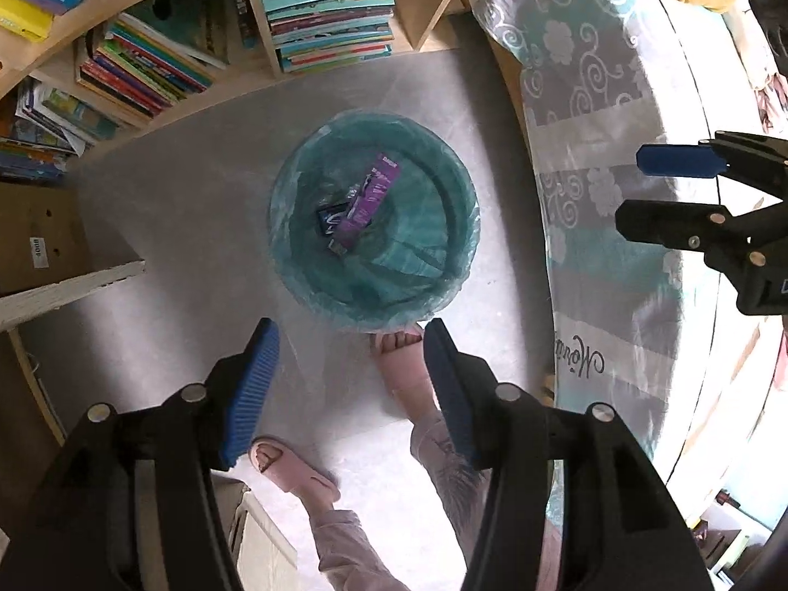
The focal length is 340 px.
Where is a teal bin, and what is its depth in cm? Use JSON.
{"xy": [294, 257], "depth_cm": 38.3}
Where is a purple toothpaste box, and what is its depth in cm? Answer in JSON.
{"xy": [369, 199], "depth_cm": 52.4}
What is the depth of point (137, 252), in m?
0.60
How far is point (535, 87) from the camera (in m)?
0.43
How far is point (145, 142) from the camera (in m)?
0.58
